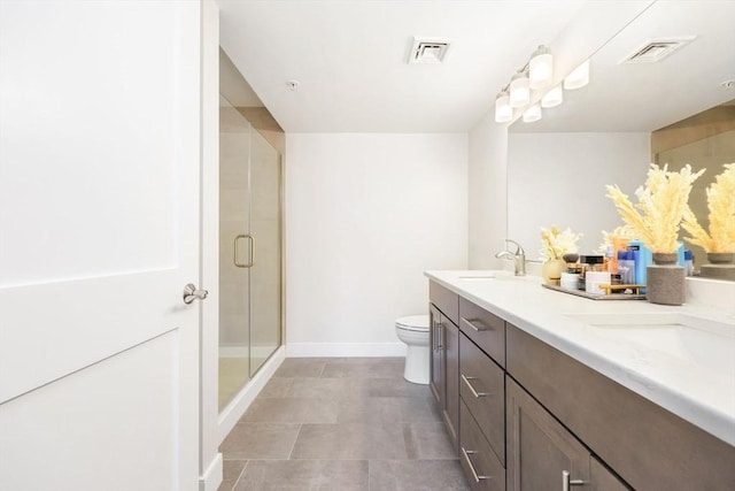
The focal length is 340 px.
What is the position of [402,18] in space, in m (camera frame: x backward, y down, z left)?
(-1.72, -1.15, -0.18)

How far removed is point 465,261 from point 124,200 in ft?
9.98

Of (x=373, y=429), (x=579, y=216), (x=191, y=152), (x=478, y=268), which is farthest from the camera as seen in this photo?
(x=478, y=268)

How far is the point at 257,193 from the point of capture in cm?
274

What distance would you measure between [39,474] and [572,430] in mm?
1042

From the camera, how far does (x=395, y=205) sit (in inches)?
135

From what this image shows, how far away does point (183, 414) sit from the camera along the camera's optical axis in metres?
1.09

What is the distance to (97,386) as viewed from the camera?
2.49 ft

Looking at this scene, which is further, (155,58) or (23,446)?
(155,58)

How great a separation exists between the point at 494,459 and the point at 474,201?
245cm

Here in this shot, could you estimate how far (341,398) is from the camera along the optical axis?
243cm

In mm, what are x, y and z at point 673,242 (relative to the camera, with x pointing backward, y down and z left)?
(-1086, -11, -981)

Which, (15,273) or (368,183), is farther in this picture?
(368,183)

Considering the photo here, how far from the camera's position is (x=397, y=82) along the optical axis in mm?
2367

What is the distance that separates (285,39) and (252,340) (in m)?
2.08

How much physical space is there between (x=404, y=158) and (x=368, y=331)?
1790 mm

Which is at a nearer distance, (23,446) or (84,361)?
(23,446)

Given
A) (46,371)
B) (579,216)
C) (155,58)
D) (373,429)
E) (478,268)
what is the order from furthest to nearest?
(478,268) > (373,429) > (579,216) > (155,58) > (46,371)

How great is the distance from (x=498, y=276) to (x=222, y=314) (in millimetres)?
1813

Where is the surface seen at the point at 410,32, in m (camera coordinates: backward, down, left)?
(-1.83, -1.15, -0.23)

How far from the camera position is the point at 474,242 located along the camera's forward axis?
3221mm

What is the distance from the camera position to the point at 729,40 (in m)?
0.98

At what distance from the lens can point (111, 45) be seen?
2.61 feet
